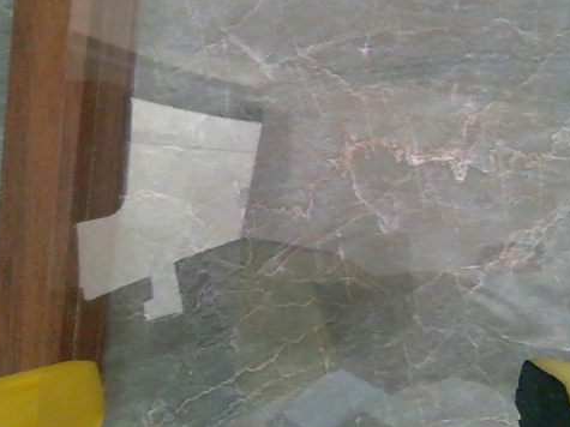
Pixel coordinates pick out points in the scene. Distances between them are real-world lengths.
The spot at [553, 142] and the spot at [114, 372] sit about 5.3 in from each other.
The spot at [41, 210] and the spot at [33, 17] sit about 1.7 in from each other.
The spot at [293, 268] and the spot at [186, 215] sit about 1.2 in from each other.
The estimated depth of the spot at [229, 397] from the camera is 5.1 in.
